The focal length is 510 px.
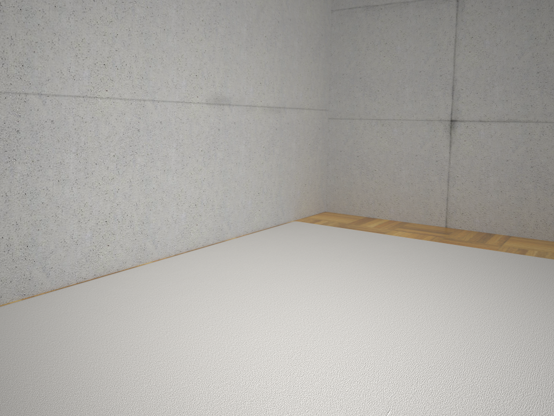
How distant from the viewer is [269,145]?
4.95 m

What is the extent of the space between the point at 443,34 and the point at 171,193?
124 inches

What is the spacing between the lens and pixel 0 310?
2843 millimetres

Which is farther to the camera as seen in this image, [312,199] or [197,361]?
[312,199]

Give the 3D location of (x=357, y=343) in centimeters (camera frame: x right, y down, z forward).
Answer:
(39, 65, 253)

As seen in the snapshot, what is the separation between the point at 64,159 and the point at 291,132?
8.61ft

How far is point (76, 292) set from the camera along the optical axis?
3148 mm

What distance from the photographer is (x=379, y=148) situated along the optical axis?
18.3 ft

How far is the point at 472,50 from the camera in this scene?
490 cm

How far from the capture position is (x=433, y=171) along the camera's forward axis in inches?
208

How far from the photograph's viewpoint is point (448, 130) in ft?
16.9

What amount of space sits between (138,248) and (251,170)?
4.71 ft

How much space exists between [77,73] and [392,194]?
3.56m

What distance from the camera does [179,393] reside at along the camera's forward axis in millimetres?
2054

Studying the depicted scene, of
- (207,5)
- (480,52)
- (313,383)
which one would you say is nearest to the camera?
(313,383)

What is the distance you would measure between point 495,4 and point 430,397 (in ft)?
13.3

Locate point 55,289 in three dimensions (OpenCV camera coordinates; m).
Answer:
(-1.36, 0.50, 3.19)

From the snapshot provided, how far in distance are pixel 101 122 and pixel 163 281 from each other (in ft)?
3.66

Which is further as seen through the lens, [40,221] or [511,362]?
[40,221]

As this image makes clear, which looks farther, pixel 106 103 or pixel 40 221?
pixel 106 103

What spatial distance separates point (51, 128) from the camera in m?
3.03

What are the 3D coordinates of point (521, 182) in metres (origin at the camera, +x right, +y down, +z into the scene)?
(2.31, -0.24, 4.84)

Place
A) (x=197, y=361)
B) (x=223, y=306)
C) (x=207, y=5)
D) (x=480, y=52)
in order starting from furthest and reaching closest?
(x=480, y=52), (x=207, y=5), (x=223, y=306), (x=197, y=361)
